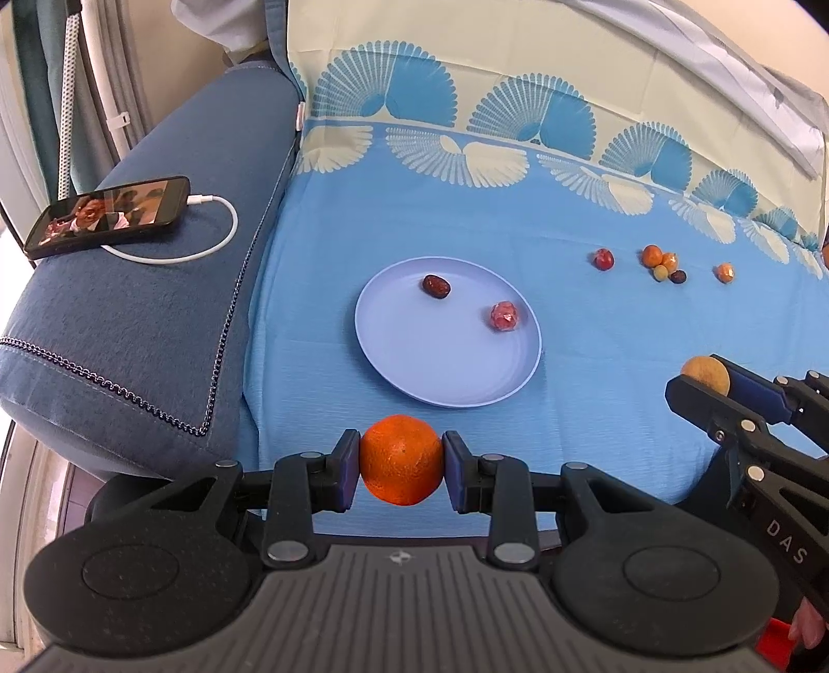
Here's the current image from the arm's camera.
Where would you grab the phone, its right or left side, to pull it in toward the middle of the image?
=> right
Right or left: which direction should I push the phone to close its gap with the photo's centre line?
=> right
